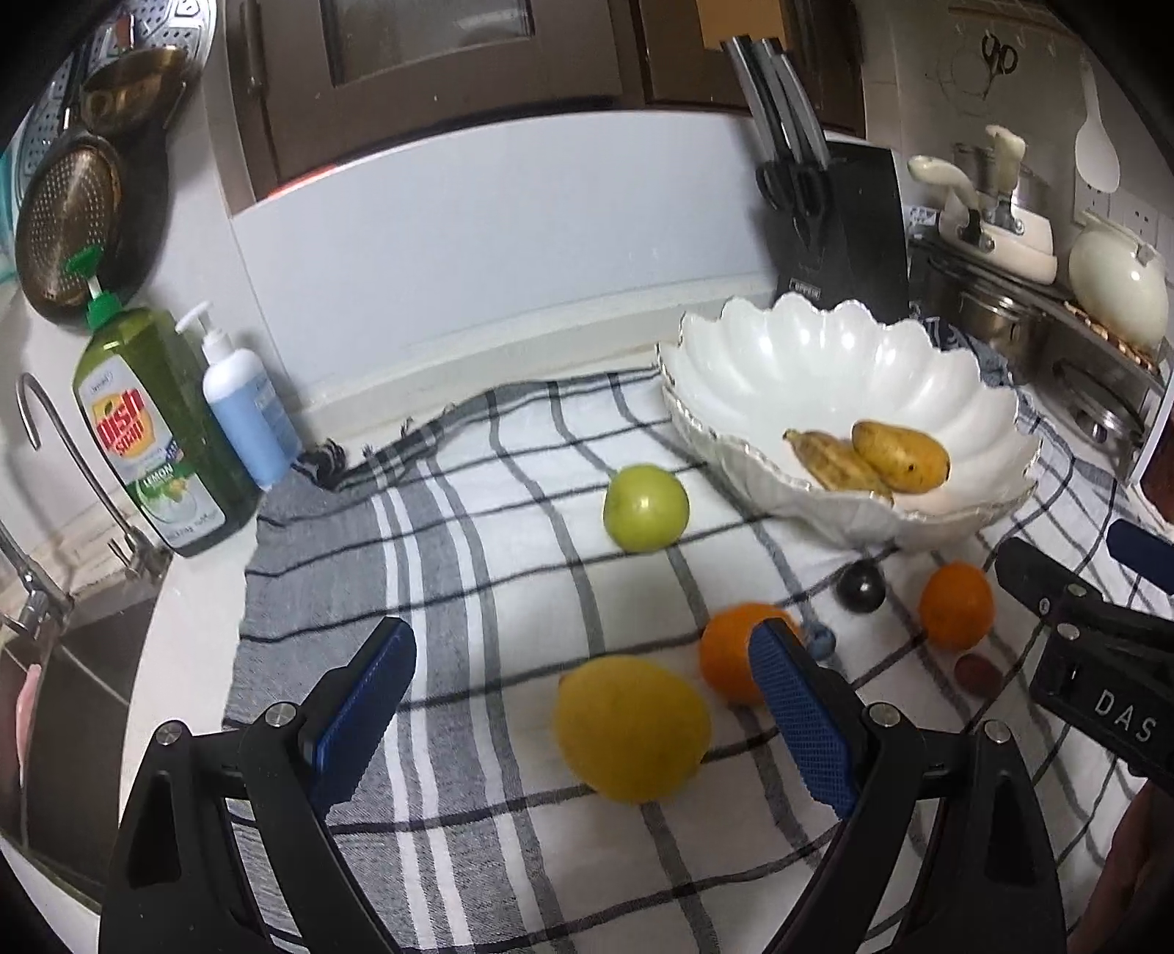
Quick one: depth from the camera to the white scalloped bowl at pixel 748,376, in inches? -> roughly 13.9 inches
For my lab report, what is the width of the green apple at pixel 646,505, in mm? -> roughly 46 millimetres
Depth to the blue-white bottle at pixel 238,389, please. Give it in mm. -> roughly 281 millimetres
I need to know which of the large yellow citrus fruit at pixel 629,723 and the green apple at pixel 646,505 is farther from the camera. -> the green apple
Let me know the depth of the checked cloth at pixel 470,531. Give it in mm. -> roughly 286 millimetres
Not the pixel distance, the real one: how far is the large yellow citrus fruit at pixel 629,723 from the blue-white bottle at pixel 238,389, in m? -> roughly 0.366 metres
